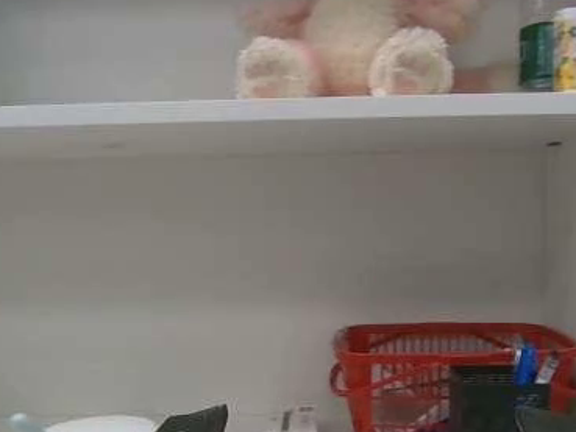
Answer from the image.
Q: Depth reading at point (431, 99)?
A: Around 507 millimeters.
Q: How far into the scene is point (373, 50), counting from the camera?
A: Around 600 millimeters.
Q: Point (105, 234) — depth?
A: Around 787 millimeters.
